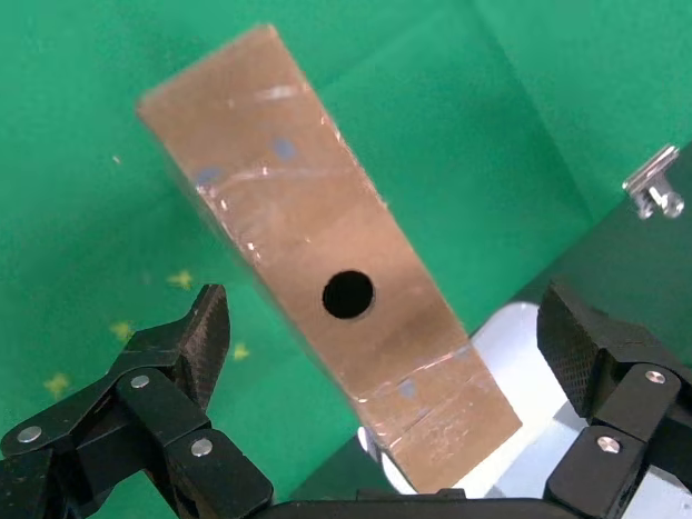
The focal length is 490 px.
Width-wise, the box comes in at 5.0 centimetres.
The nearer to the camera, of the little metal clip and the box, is the box.
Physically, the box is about 17.2 centimetres in length.
